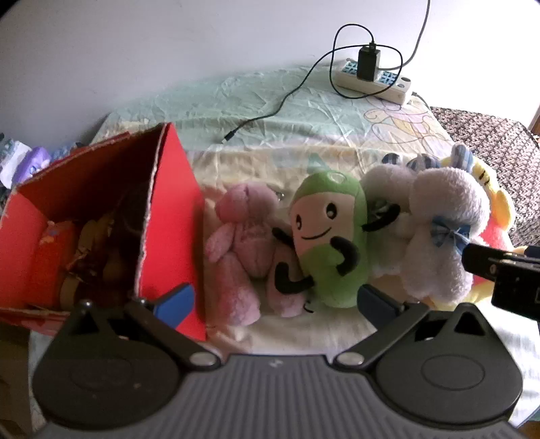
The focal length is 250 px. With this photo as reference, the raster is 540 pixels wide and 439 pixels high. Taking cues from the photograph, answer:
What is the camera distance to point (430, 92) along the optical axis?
1.997 ft

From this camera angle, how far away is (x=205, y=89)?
51.4 cm

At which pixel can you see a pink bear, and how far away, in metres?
[236, 243], 0.251 metres

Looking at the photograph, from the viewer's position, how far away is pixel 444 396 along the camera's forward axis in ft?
0.13

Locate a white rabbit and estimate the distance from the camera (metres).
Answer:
[438,230], 0.176 metres

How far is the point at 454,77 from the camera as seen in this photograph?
545 mm

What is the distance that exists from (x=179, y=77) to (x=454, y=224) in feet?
2.10

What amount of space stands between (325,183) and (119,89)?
624 millimetres

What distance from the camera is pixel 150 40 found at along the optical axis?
1.349ft

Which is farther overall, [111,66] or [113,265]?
[111,66]

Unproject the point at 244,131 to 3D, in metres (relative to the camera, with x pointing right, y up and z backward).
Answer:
(-0.057, 0.161, -0.409)

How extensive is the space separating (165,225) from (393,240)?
203 mm

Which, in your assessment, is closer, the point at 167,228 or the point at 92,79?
the point at 167,228

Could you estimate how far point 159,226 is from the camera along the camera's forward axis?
7.20 inches

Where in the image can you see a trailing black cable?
(289, 94)

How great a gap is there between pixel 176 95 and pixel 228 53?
0.534 feet

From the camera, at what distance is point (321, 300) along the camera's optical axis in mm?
228

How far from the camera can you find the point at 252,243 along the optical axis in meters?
0.25

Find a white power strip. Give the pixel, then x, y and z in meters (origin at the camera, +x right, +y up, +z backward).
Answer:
(371,81), at (0.192, 0.295, -0.429)

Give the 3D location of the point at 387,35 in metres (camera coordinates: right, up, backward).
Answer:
(0.281, 0.484, -0.459)

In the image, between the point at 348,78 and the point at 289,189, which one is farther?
the point at 348,78

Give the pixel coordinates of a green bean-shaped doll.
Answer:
[326,236]

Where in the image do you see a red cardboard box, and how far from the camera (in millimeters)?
(168, 202), 207 millimeters
